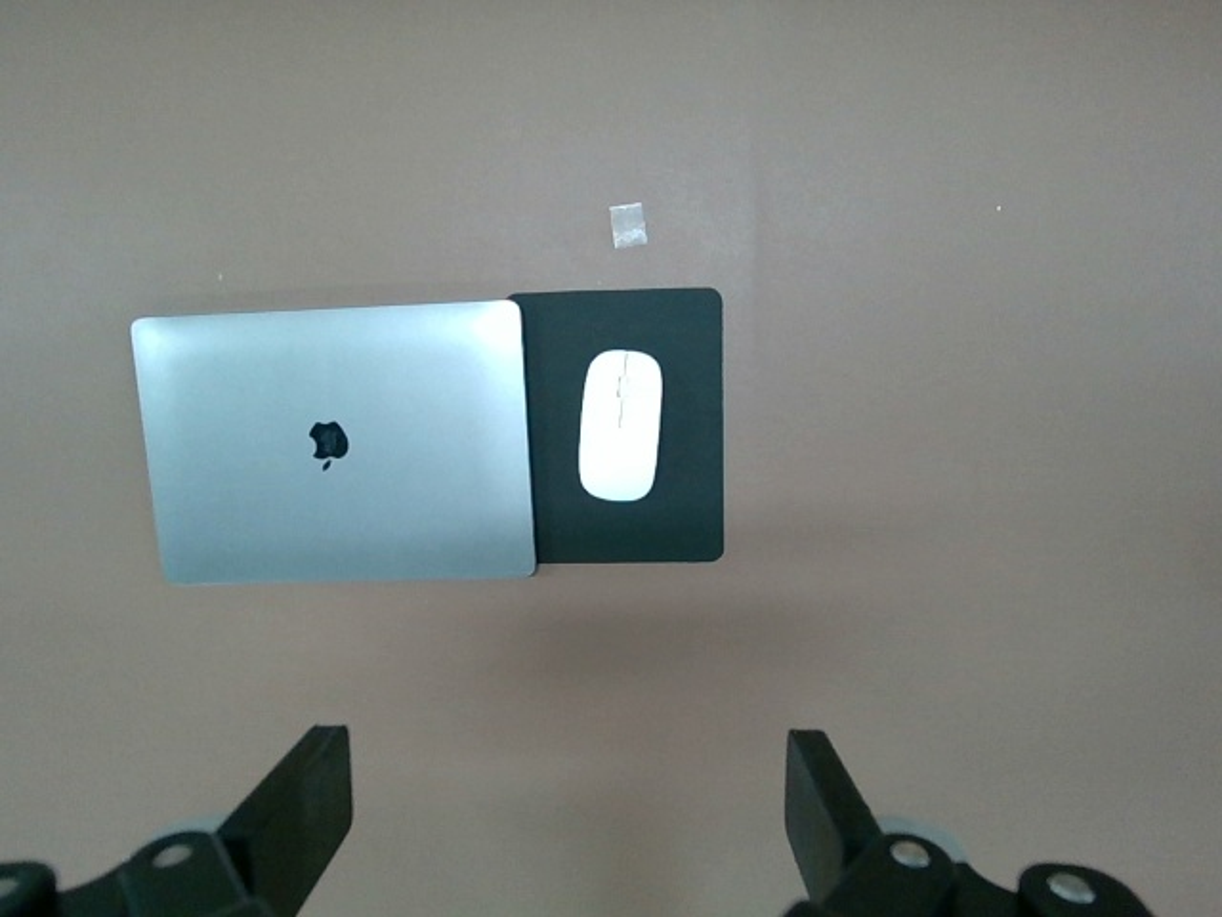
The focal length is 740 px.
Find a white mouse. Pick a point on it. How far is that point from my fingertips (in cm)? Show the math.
Where the fingertips would meet: pixel (570, 746), depth ≈ 16.4 cm
White mouse: pixel (621, 402), depth ≈ 55.0 cm
Forward = object depth - fingertip depth = 55.0 - 16.4 = 38.6 cm
Right of the fingertips ≈ 1.4 cm
Down from the fingertips ≈ -11.0 cm
Straight-line distance = sqrt(forward^2 + right^2 + down^2) = sqrt(38.6^2 + 1.4^2 + (-11.0)^2) = 40.2 cm
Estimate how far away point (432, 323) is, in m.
0.545
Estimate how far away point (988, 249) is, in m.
0.529
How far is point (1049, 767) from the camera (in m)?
0.583
